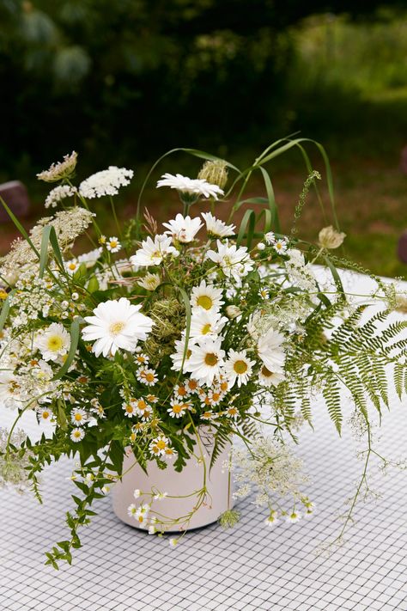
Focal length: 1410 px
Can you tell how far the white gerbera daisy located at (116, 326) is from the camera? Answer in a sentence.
The white gerbera daisy located at (116, 326) lies at roughly 157 cm from the camera.
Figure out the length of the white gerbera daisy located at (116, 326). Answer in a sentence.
The object referred to as the white gerbera daisy located at (116, 326) is roughly 8 cm long.
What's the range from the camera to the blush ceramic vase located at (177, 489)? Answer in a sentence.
From the lens, the blush ceramic vase located at (177, 489) is about 172 cm away.
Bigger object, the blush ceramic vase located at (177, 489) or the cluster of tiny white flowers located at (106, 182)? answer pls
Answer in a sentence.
Size-wise, of the blush ceramic vase located at (177, 489) and the cluster of tiny white flowers located at (106, 182), the bigger one is the blush ceramic vase.
